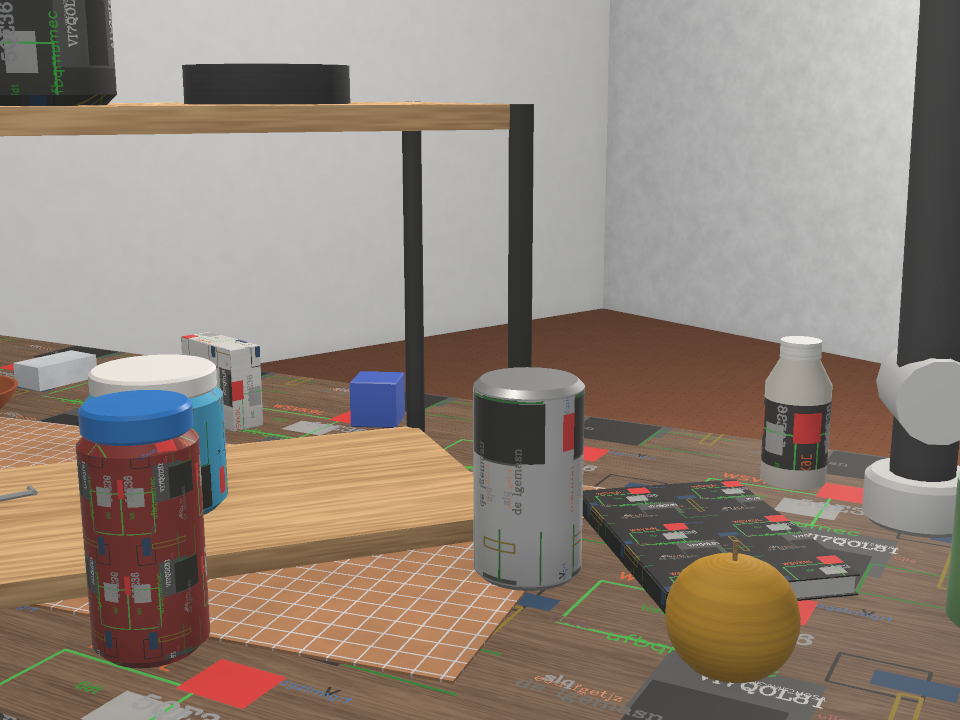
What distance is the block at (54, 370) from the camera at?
~1165 mm.
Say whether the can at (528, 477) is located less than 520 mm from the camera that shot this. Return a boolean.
False
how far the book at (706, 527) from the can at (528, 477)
~150 mm.
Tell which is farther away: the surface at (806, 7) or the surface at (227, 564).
The surface at (806, 7).
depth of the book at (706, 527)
~749 mm.
